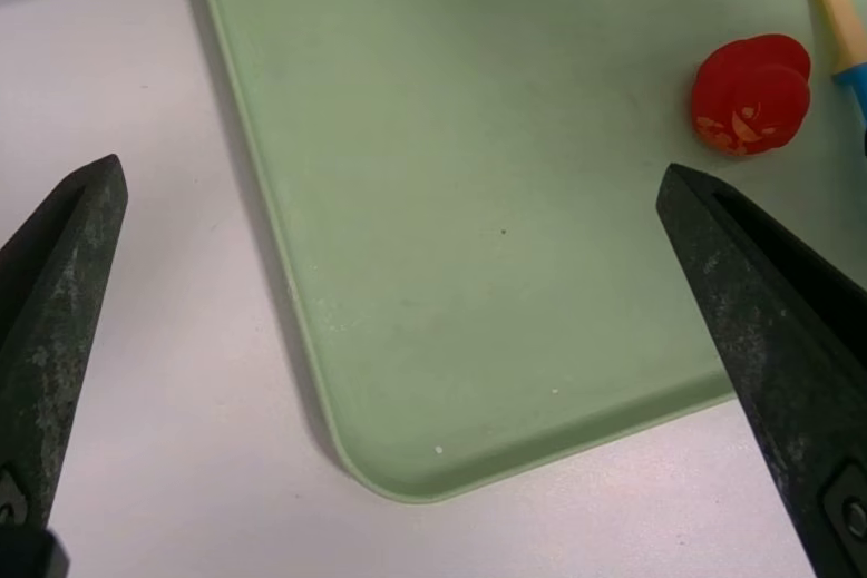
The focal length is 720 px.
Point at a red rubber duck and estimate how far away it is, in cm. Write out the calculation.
Position in the image: (753, 76)
Edges: (751, 39), (751, 154)
Span in the image = 154 − 39 = 115 px
Actual span ≈ 4.6 cm
Distance from the camera = focal length × actual span ÷ span in the image = 720 × 4.6 ÷ 115 = 28.8 cm
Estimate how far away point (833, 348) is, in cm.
8.1
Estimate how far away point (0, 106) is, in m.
0.272
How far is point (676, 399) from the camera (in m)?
0.283
